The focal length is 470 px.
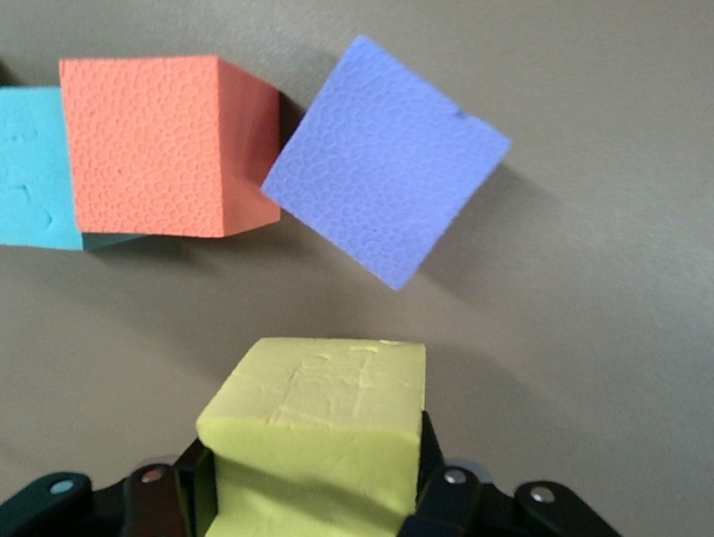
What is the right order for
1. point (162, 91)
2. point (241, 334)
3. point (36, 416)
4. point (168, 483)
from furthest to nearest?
point (36, 416), point (241, 334), point (162, 91), point (168, 483)

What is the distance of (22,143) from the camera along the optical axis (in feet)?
0.557

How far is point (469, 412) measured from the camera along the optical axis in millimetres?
226

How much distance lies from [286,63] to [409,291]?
0.117 m

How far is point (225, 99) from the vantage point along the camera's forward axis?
0.510 feet

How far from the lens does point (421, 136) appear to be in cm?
14.5

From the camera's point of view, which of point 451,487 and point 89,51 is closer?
point 451,487

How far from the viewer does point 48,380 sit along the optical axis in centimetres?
26.2

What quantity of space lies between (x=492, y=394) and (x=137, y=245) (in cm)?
19.1

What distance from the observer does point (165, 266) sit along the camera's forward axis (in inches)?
9.25

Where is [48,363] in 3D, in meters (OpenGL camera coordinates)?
(-0.175, -0.054, -0.260)

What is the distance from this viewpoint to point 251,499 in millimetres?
127

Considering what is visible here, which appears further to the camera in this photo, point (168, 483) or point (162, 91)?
point (162, 91)

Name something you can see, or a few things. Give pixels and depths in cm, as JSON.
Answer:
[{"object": "purple block", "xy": [384, 157], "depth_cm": 14.8}]

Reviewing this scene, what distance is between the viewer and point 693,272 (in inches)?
7.75

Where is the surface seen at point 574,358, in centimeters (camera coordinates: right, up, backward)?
(9.9, -4.1, -21.2)

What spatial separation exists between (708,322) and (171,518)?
0.219 meters

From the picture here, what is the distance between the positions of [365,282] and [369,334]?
2.6 cm
